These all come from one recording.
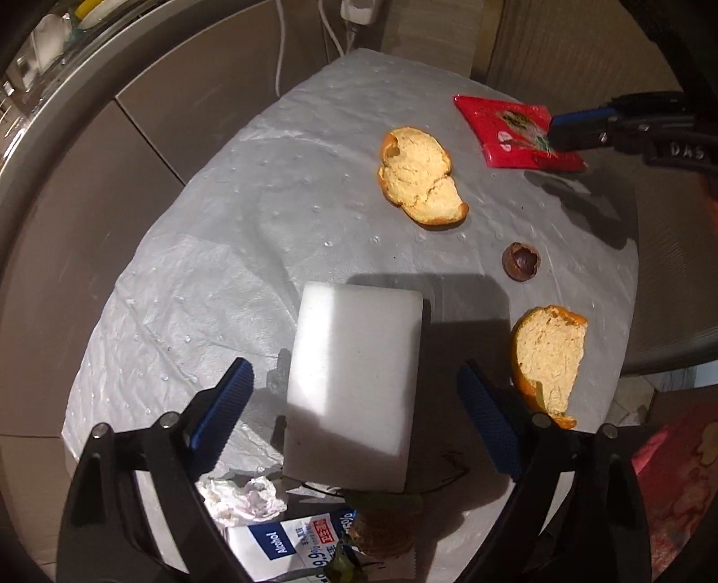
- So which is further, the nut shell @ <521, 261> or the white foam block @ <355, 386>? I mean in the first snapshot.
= nut shell
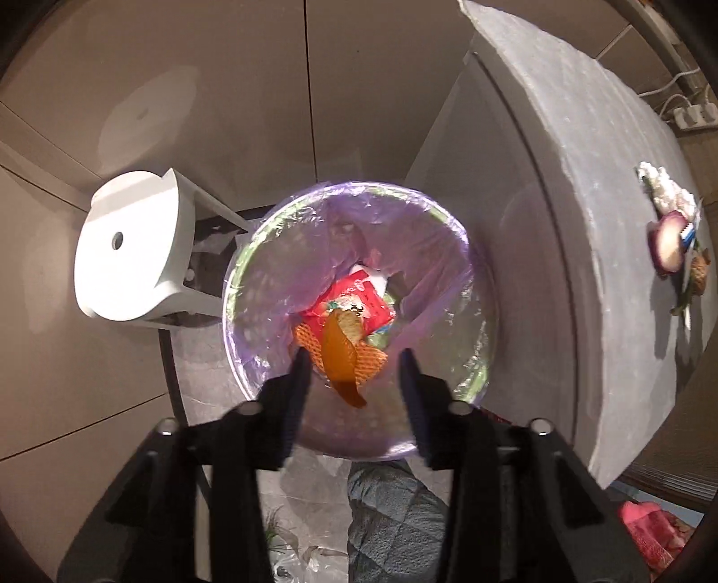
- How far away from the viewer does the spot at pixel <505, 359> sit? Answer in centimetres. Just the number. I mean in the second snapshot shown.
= 24.0
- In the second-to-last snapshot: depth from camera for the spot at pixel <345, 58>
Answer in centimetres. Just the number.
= 24.5
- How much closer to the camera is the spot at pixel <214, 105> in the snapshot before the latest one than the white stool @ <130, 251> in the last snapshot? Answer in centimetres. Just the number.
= 11.2
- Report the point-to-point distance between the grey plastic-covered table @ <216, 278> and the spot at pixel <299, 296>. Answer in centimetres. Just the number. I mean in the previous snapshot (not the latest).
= 6.0
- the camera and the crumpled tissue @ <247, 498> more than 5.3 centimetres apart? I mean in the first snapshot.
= yes
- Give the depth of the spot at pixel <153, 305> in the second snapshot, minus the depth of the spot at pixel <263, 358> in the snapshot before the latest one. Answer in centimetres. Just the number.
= 19.8
